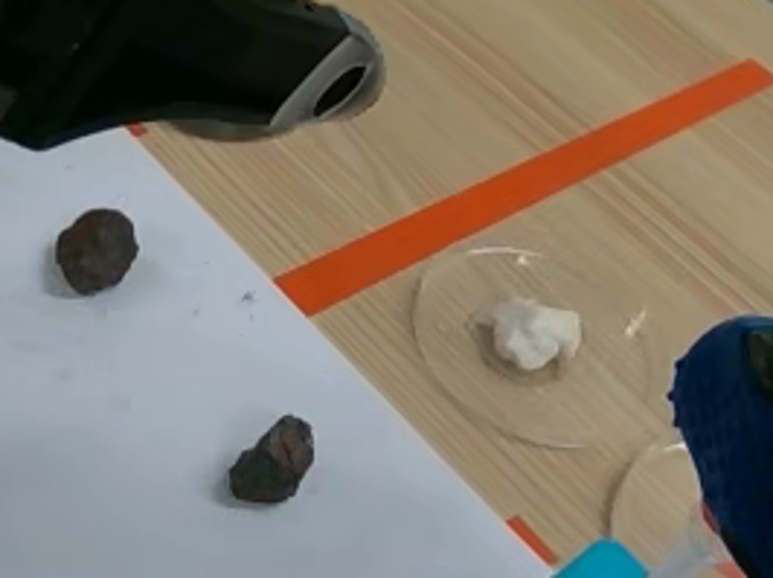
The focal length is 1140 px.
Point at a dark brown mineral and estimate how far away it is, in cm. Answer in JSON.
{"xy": [274, 466], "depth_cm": 32.8}
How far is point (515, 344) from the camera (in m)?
0.395
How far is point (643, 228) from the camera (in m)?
0.472
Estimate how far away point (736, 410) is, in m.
0.105
